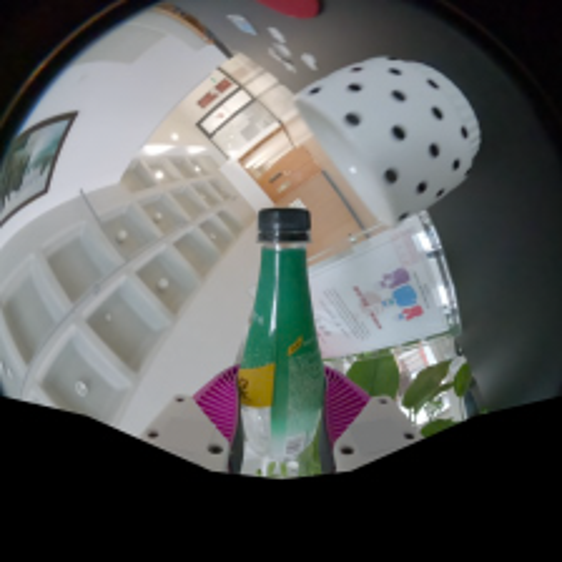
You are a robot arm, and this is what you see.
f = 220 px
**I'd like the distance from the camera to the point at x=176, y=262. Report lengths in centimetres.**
That's 350.0 centimetres.

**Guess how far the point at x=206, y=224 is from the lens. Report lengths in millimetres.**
About 5169 millimetres from the camera.

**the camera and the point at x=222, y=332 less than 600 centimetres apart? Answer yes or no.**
yes

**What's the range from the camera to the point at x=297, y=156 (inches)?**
Maybe 249.8 inches.

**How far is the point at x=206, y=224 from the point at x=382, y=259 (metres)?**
Looks like 5.454 metres.

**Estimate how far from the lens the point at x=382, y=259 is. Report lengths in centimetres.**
I'd estimate 28.7 centimetres.

